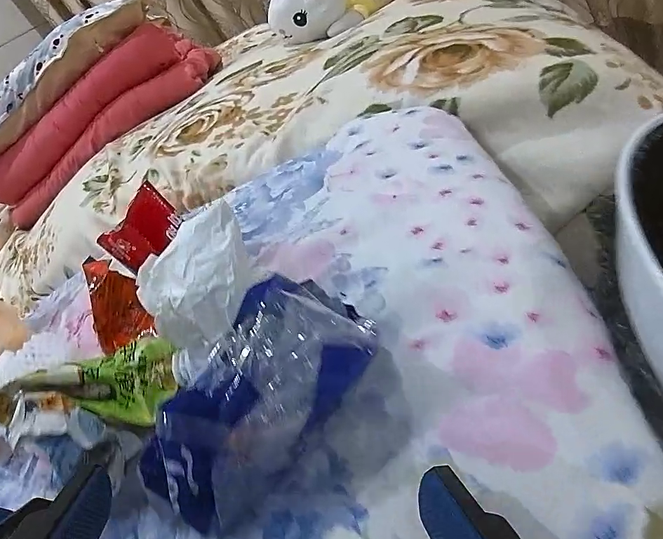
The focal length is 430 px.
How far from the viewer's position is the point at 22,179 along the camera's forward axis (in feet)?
2.556

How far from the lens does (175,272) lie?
0.194 meters

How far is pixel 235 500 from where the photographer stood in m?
0.131

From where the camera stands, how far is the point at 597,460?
10.5 centimetres

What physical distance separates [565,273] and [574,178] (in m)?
0.191

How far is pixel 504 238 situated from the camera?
0.194 m

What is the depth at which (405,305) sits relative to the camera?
18.7 cm

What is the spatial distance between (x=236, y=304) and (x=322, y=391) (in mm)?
74

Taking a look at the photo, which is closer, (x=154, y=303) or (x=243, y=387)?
(x=243, y=387)

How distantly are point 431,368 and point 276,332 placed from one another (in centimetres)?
6.1

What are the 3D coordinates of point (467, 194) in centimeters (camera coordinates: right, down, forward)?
(7.6, -4.3, 23.2)

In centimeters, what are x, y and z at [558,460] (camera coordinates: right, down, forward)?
(7.3, 5.4, 11.1)

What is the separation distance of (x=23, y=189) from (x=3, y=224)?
28.7 cm

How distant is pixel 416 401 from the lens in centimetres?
15.0

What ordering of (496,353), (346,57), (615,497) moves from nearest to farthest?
(615,497), (496,353), (346,57)

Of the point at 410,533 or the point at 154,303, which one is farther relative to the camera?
the point at 154,303

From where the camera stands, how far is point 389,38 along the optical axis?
449 mm

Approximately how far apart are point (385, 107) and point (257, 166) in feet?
0.503

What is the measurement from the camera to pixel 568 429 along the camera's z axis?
4.59 inches

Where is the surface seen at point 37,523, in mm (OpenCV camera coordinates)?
(-60, 51, 63)

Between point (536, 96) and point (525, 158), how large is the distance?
58mm

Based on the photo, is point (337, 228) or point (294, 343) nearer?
point (294, 343)

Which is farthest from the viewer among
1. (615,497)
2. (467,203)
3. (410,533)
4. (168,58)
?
(168,58)
